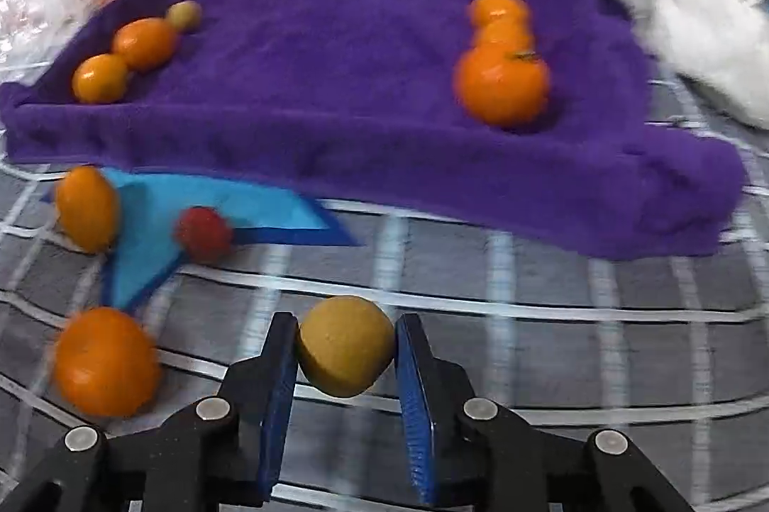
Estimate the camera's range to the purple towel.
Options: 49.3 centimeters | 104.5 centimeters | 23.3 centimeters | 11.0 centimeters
23.3 centimeters
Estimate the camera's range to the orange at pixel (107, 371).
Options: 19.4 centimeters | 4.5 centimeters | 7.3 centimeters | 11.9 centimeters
11.9 centimeters
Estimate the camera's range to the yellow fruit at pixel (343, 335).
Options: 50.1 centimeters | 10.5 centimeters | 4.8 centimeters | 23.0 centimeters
10.5 centimeters
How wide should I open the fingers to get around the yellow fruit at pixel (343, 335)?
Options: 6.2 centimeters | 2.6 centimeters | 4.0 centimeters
2.6 centimeters
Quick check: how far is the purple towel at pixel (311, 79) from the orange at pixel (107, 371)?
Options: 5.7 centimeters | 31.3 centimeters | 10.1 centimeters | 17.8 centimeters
17.8 centimeters
